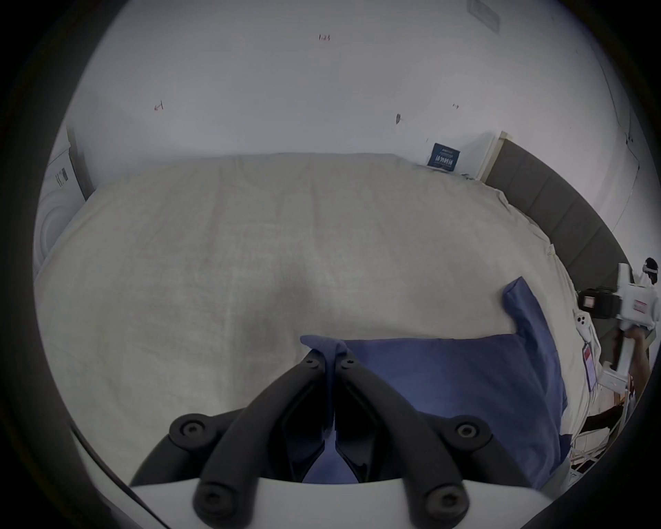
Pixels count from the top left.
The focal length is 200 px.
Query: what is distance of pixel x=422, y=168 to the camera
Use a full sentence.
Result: The z-distance from the camera to pixel x=422, y=168 is 69.0 cm.
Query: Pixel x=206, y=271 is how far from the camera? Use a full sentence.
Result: The camera depth at pixel x=206, y=271 is 25.2 cm.
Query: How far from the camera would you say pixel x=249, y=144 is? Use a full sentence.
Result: The z-distance from the camera to pixel x=249, y=144 is 63.6 cm.
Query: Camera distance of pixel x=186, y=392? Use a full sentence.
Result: In this image, the depth of pixel x=186, y=392 is roughly 14.7 cm.
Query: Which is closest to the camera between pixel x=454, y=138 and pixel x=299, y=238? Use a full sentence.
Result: Of pixel x=454, y=138 and pixel x=299, y=238, the lower depth value goes to pixel x=299, y=238.
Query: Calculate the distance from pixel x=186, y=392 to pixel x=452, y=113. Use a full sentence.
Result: In the real scene, pixel x=186, y=392 and pixel x=452, y=113 are separated by 119.6 cm, point to point.
